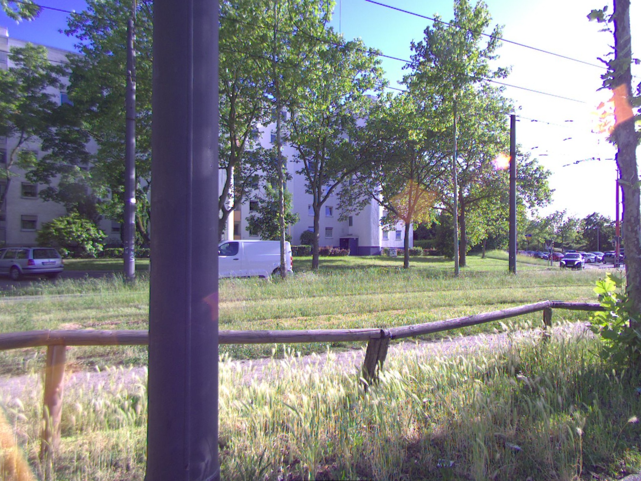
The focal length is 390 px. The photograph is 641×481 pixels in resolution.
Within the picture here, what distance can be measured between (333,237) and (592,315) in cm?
4906

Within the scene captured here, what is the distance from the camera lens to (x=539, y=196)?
31010mm

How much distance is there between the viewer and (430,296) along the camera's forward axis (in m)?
10.4

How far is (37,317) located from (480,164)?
26536 millimetres

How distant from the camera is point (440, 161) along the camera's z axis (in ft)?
99.9

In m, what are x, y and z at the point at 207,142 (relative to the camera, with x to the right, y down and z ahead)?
(-0.56, -0.47, 1.98)

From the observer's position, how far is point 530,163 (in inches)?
1230

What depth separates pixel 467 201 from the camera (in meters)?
40.2

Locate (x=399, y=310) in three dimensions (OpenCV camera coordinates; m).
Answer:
(1.70, 1.44, 8.41)

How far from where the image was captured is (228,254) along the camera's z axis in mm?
16623

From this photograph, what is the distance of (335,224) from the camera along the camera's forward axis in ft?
176

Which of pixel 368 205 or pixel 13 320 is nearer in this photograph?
pixel 13 320

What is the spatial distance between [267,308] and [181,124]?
23.0 feet

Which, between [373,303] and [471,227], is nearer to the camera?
[373,303]

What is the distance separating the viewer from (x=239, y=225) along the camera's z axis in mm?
46508

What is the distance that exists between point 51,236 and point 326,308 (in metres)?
33.4

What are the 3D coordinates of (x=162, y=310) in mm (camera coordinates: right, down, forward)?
(-3014, 1280, 7714)

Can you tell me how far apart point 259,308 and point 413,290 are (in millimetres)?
5943

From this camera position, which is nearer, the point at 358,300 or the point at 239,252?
the point at 358,300

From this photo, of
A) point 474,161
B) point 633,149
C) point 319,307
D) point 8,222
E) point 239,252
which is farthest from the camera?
point 8,222

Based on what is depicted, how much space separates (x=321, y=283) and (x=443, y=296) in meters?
4.02

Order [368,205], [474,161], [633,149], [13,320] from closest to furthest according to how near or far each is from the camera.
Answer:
[633,149]
[13,320]
[474,161]
[368,205]

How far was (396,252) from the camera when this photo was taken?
159ft
